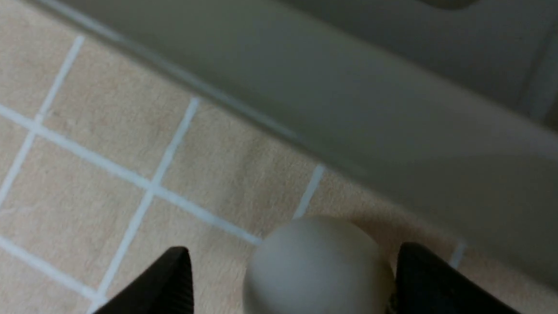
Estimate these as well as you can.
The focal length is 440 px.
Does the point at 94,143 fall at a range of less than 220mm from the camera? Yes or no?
Yes
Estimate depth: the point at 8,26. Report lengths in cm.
16.2cm
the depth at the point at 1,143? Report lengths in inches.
6.1in
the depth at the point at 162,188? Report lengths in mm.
146mm
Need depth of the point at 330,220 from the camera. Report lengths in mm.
115mm
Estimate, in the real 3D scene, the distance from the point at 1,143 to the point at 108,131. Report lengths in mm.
40mm
